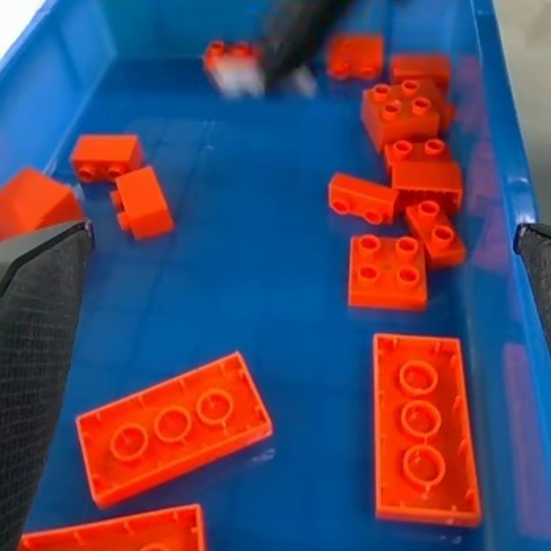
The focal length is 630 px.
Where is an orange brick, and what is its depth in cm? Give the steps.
Position in the image: (425, 462)
Edge pixels: (426, 337), (428, 521)
Span in pixels = √((428 − 426)² + (521 − 337)²) = 184 px
Actual span ≈ 6.0 cm
Distance from the camera = focal length × actual span / span in pixels = 630 × 6.0 / 184 = 20.5 cm
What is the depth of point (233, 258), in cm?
26.4
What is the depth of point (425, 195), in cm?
26.5
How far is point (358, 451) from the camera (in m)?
0.202
